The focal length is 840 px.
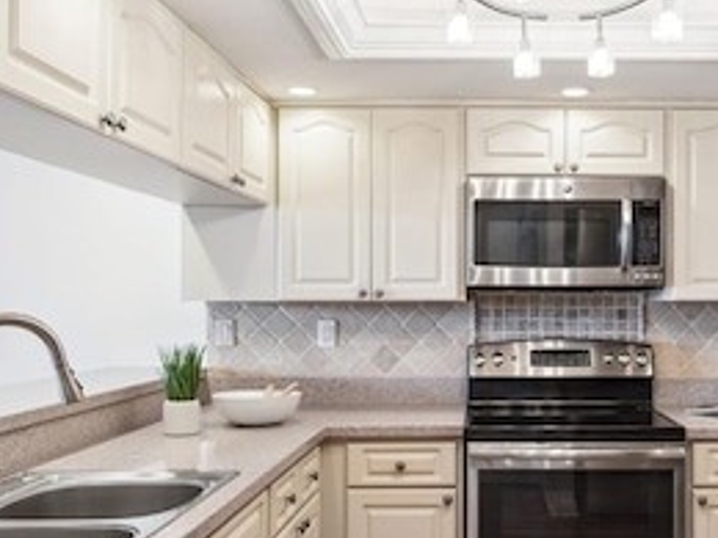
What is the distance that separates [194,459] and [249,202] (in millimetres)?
1248

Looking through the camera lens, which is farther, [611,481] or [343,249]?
[343,249]

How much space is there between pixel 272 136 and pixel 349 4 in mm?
891

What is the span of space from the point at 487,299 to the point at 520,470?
88 cm

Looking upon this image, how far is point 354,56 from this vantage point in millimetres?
2769

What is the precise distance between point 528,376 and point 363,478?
84 cm

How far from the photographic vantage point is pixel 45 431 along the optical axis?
2360 mm

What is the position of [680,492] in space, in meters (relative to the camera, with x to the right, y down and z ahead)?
(1.11, 0.77, 2.74)

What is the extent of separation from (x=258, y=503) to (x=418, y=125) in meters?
1.71

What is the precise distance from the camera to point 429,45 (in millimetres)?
2710

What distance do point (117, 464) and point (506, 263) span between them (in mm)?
1584

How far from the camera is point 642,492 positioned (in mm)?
2759

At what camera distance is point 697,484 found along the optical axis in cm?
276

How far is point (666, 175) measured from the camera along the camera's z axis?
3.17 metres

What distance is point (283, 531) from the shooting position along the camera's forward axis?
236cm

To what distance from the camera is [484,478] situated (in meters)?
2.86

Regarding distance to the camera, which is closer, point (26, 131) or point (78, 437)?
point (26, 131)

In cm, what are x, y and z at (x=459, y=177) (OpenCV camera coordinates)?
(41, -35, 328)

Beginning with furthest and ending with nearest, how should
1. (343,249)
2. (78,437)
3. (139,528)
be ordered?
(343,249) → (78,437) → (139,528)

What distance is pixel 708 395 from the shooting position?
3.34 metres

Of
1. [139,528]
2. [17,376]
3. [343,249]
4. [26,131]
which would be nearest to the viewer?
[139,528]

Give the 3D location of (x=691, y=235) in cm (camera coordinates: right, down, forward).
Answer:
(130, -13, 314)

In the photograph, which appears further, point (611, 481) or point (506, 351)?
point (506, 351)
